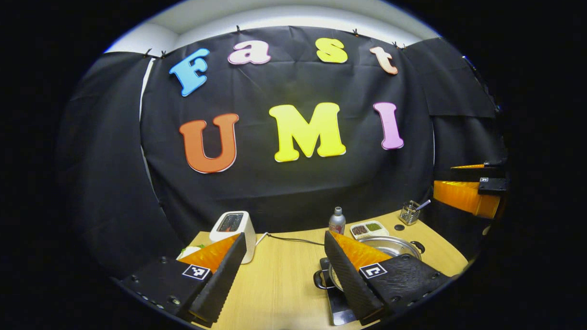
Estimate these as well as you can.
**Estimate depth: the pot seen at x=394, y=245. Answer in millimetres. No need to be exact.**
~367mm

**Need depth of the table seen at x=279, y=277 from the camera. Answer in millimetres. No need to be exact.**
~378mm

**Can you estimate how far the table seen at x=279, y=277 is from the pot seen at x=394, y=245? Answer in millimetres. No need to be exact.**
~409mm

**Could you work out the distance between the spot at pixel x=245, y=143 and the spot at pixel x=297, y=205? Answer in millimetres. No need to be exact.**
~430mm

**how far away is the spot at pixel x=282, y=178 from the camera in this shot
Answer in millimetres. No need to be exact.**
~728mm

